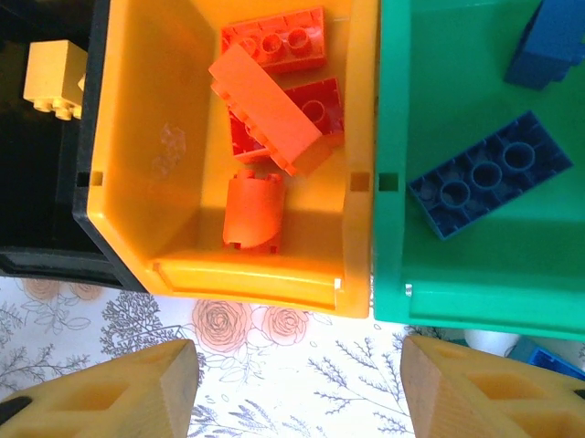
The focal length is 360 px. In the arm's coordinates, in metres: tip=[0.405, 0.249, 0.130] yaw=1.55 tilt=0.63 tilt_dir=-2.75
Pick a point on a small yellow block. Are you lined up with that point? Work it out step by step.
Small yellow block: pixel (54, 78)
Going straight down, the gripper lands at: (343, 315)
Gap right in the picture ≈ -0.179 m
Gap up in the picture ≈ 0.145 m
Picture right, in the arm's axes = (cos(yaw), sin(yaw)) = (cos(1.55), sin(1.55)) = (0.021, 1.000)
Picture up, in the arm's axes = (-sin(yaw), cos(yaw)) = (-1.000, 0.021)
Move = gap right × picture right + gap up × picture up = -0.179 × (0.021, 1.000) + 0.145 × (-1.000, 0.021) = (-0.149, -0.176) m
Goal = tip + move = (0.405, 0.249) + (-0.149, -0.176) = (0.256, 0.073) m
Distance to move = √((-0.149)² + (-0.176)²) = 0.231 m
Lined up (within 0.02 m)? 0.231 ≥ 0.02, so no
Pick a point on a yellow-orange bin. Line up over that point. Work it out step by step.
Yellow-orange bin: pixel (146, 182)
Going straight down, the gripper lands at: (343, 315)
Gap right in the picture ≈ -0.091 m
Gap up in the picture ≈ 0.065 m
Picture right, in the arm's axes = (cos(yaw), sin(yaw)) = (cos(1.55), sin(1.55)) = (0.021, 1.000)
Picture up, in the arm's axes = (-sin(yaw), cos(yaw)) = (-1.000, 0.021)
Move = gap right × picture right + gap up × picture up = -0.091 × (0.021, 1.000) + 0.065 × (-1.000, 0.021) = (-0.067, -0.090) m
Goal = tip + move = (0.405, 0.249) + (-0.067, -0.090) = (0.338, 0.159) m
Distance to move = √((-0.067)² + (-0.090)²) = 0.112 m
Lined up before moving (within 0.02 m)? 0.112 ≥ 0.02, so no
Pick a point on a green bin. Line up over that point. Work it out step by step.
Green bin: pixel (457, 265)
Going straight down, the gripper lands at: (343, 315)
Gap right in the picture ≈ 0.055 m
Gap up in the picture ≈ 0.021 m
Picture right, in the arm's axes = (cos(yaw), sin(yaw)) = (cos(1.55), sin(1.55)) = (0.021, 1.000)
Picture up, in the arm's axes = (-sin(yaw), cos(yaw)) = (-1.000, 0.021)
Move = gap right × picture right + gap up × picture up = 0.055 × (0.021, 1.000) + 0.021 × (-1.000, 0.021) = (-0.020, 0.055) m
Goal = tip + move = (0.405, 0.249) + (-0.020, 0.055) = (0.385, 0.304) m
Distance to move = √((-0.020)² + 0.055²) = 0.059 m
Lined up before moving (within 0.02 m)? 0.059 ≥ 0.02, so no
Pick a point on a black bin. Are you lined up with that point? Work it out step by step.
Black bin: pixel (37, 192)
Going straight down, the gripper lands at: (343, 315)
Gap right in the picture ≈ -0.213 m
Gap up in the picture ≈ 0.077 m
Picture right, in the arm's axes = (cos(yaw), sin(yaw)) = (cos(1.55), sin(1.55)) = (0.021, 1.000)
Picture up, in the arm's axes = (-sin(yaw), cos(yaw)) = (-1.000, 0.021)
Move = gap right × picture right + gap up × picture up = -0.213 × (0.021, 1.000) + 0.077 × (-1.000, 0.021) = (-0.081, -0.211) m
Goal = tip + move = (0.405, 0.249) + (-0.081, -0.211) = (0.324, 0.038) m
Distance to move = √((-0.081)² + (-0.211)²) = 0.226 m
Lined up (within 0.02 m)? 0.226 ≥ 0.02, so no
